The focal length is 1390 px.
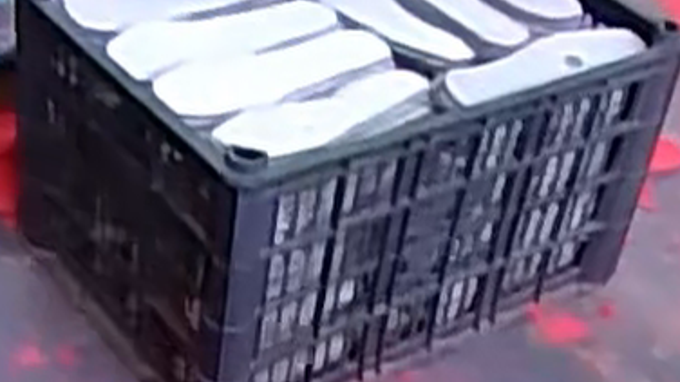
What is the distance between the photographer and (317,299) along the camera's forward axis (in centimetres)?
115.2

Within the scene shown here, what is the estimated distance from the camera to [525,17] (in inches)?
51.83

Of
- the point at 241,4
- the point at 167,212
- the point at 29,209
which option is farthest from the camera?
the point at 29,209

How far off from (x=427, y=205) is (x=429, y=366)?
18.5 cm

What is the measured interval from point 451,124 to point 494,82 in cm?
11.6

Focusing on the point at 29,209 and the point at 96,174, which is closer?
the point at 96,174

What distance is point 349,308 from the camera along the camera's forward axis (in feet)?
3.923

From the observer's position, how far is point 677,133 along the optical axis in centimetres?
162.9

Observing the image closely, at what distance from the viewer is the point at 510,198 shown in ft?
3.993

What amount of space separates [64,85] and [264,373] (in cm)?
30.4

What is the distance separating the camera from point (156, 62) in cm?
115.8

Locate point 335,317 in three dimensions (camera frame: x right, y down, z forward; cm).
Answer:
(-0.4, 10.8, 118.7)

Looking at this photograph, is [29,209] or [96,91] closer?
[96,91]

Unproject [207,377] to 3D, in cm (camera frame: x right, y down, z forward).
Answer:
(-10.6, 14.8, 110.9)

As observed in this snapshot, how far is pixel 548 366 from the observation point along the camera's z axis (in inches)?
50.10

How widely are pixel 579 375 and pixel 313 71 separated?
36.4 cm

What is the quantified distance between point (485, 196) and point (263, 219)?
10.12 inches

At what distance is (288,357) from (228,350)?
12.4 cm

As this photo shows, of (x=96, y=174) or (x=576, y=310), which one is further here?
(x=576, y=310)

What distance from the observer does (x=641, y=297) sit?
4.854 feet

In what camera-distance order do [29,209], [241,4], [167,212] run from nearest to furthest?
[167,212] < [241,4] < [29,209]

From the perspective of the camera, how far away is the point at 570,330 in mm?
1340

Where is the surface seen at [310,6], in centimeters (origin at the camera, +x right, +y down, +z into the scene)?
(-2.8, -17.3, 130.4)
